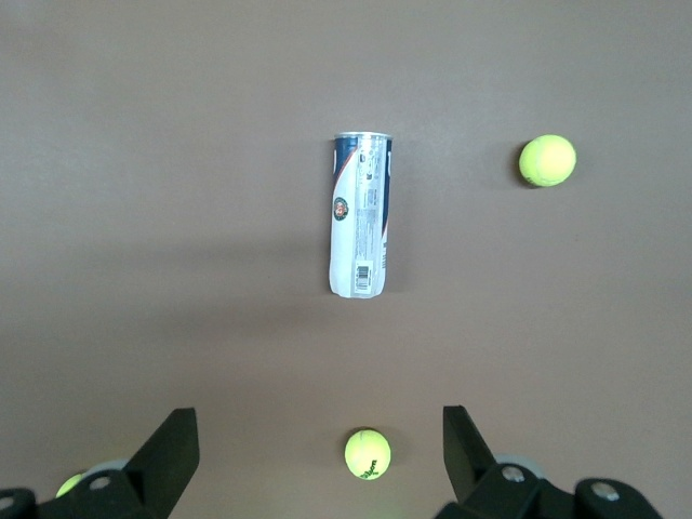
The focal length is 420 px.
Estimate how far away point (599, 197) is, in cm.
58.8
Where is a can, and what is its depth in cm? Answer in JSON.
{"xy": [361, 151], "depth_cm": 51.2}
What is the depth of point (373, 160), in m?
0.515
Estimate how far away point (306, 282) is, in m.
0.613
